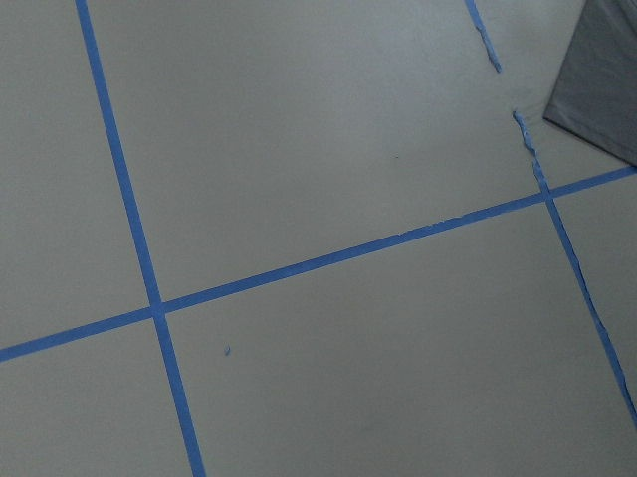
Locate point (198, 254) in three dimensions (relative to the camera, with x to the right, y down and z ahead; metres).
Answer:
(-0.110, 0.013, 0.421)

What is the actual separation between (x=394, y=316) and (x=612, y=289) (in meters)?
0.23

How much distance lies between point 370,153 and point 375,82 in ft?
0.26

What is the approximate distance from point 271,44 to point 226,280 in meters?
0.24

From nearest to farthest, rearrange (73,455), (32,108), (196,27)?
(73,455) → (32,108) → (196,27)

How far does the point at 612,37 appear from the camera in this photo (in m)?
0.54

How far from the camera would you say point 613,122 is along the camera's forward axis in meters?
0.51

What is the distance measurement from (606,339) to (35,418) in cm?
52.9

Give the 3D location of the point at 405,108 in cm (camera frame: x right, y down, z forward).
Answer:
(9.0, -13.7, 48.0)

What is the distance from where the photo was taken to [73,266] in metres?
0.40

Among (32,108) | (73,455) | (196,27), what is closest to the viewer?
(73,455)

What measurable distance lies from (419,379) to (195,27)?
407mm

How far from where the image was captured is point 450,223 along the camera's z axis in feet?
1.52

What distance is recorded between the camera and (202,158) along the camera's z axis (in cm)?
43.9

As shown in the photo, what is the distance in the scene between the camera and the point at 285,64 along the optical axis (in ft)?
1.54

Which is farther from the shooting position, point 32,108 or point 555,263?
point 555,263

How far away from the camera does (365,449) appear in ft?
1.34

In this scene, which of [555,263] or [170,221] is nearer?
[170,221]

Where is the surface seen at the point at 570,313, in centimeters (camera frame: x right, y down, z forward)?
(25.1, 7.2, 46.2)

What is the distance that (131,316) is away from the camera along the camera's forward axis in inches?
15.86

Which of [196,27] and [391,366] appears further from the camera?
[196,27]

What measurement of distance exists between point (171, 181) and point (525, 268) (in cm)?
35.5

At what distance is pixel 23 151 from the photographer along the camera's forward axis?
0.42 m
